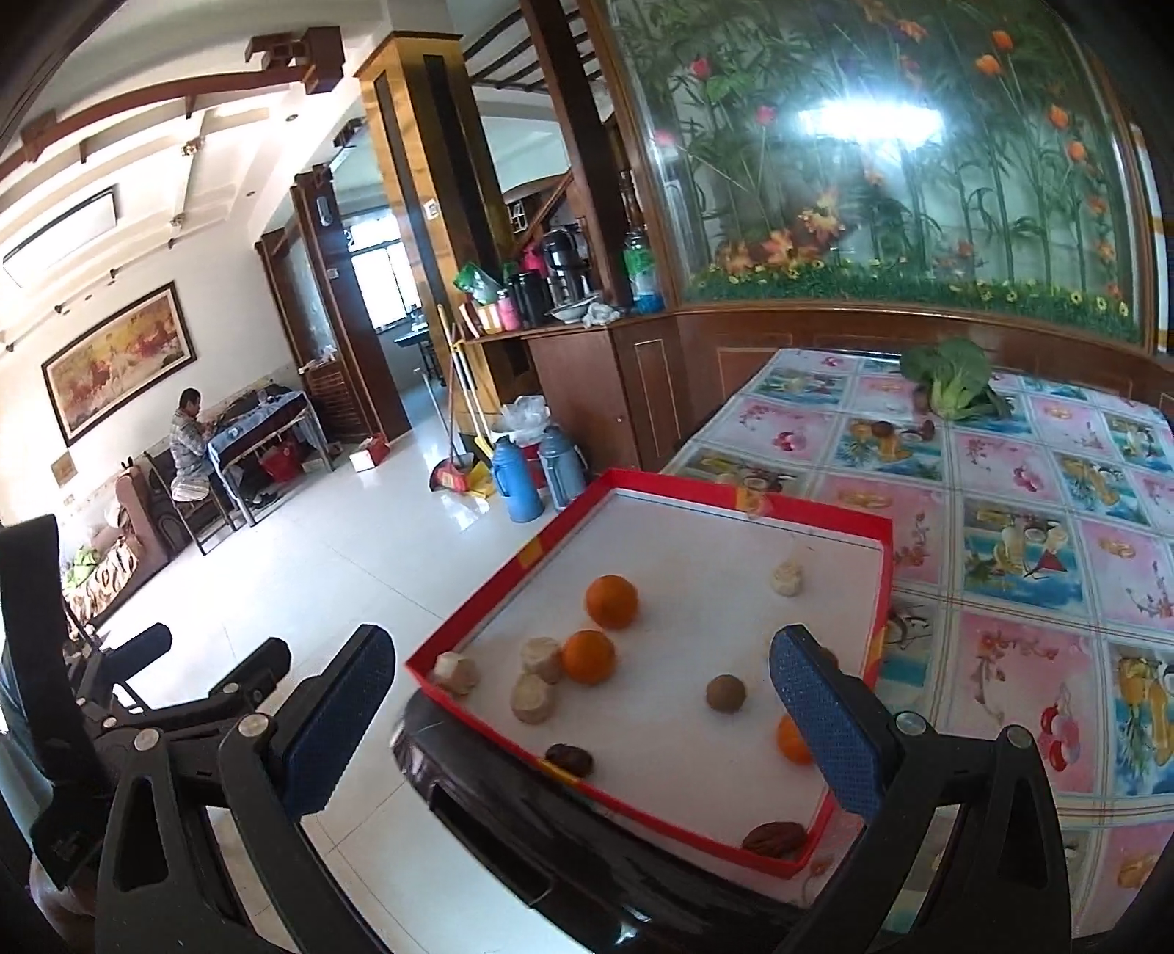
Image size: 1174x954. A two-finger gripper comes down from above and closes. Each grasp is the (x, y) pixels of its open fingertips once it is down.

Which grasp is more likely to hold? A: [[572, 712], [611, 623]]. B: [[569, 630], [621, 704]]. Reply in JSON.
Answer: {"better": "B", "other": "blocked"}

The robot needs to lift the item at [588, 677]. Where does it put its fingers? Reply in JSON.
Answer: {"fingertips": [[499, 692], [625, 649]]}

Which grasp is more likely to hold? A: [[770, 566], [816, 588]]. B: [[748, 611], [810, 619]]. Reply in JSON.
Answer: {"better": "A", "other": "misses"}

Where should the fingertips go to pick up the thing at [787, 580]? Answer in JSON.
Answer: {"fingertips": [[756, 579], [814, 586]]}

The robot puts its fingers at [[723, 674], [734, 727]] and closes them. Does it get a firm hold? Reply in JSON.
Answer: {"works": true}

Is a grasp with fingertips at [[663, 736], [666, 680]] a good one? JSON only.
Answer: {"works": false, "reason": "misses"}

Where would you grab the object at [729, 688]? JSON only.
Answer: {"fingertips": [[720, 658], [732, 749]]}

